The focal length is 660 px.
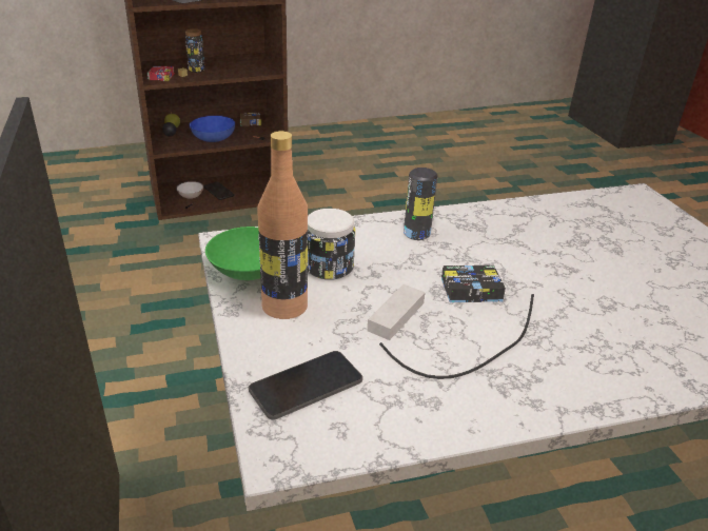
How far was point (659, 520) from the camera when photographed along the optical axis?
1566 millimetres

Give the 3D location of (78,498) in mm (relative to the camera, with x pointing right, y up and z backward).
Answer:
(-451, -382, -1052)

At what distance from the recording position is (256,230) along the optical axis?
1.209 metres

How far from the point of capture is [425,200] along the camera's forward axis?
1.228m

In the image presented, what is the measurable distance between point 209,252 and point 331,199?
1.707 metres

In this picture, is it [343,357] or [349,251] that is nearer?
[343,357]

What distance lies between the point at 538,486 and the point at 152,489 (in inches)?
37.01

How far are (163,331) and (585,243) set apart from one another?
131.5cm

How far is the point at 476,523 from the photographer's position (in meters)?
1.533

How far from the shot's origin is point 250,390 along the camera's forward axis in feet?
2.990

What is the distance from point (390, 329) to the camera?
101.4cm

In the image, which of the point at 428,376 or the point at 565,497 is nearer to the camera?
the point at 428,376

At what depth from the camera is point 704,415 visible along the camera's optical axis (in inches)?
37.50

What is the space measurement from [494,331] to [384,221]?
37.7cm

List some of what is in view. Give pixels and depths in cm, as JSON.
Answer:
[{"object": "block", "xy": [395, 312], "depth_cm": 104.9}, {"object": "phone", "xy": [305, 385], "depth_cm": 92.4}, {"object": "can", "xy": [419, 203], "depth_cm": 123.2}]

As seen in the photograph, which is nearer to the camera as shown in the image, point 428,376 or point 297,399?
point 297,399

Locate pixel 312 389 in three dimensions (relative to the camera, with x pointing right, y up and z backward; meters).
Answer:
(-0.058, -0.174, -0.918)

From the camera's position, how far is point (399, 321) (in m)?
1.039
